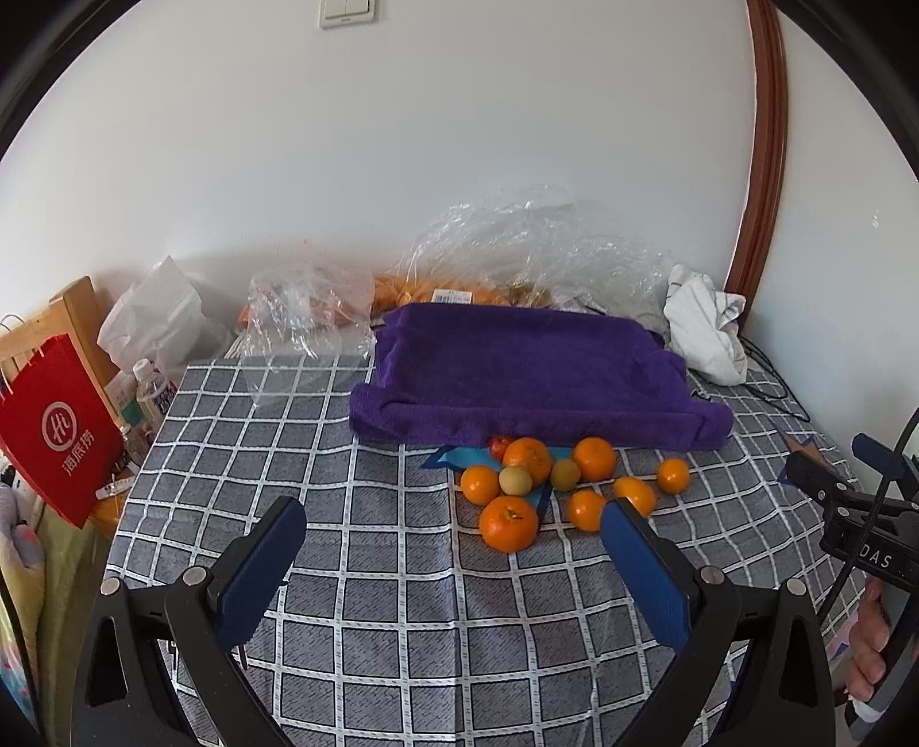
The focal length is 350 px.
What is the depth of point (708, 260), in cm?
56.6
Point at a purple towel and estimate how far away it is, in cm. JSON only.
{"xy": [460, 374], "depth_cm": 39.7}
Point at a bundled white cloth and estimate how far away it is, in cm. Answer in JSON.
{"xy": [700, 315], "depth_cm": 41.8}
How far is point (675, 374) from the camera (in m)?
0.365
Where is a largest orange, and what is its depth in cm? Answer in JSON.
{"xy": [531, 455], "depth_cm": 27.6}
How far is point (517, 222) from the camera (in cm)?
49.2
